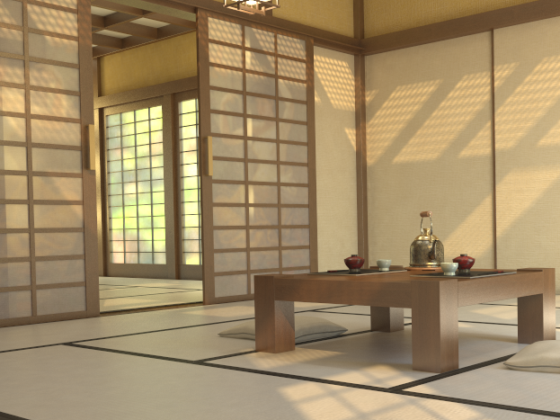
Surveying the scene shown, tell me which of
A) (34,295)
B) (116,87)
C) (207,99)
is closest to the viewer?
(34,295)

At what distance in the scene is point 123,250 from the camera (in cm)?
1049

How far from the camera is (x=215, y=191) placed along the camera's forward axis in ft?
20.5

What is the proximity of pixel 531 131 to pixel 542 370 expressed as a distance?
3.96 meters

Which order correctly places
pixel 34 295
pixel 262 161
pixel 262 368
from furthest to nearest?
pixel 262 161
pixel 34 295
pixel 262 368

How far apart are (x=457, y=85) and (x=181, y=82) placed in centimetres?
371

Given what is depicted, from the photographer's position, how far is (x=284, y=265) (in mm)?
6780

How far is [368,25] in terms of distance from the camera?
7698 millimetres

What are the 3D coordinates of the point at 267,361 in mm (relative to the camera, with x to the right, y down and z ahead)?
(-53, 641, 3359)

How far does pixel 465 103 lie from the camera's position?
6.98 metres

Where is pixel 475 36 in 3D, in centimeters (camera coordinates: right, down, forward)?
(169, -150, 693)

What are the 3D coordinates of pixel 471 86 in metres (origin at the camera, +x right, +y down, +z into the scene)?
(1.67, -1.07, 6.94)

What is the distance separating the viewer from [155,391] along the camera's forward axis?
2769 millimetres

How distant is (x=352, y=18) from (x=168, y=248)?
3.68 m

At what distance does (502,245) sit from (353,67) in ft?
7.48

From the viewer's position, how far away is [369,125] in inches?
304

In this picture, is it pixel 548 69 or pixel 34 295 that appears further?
pixel 548 69

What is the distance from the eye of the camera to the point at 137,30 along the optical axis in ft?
31.6

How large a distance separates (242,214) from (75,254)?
1540mm

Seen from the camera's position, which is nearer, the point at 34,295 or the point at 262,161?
the point at 34,295

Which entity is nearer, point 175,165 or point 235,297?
point 235,297

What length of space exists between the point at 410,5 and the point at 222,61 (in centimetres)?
205

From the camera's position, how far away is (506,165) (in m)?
6.67
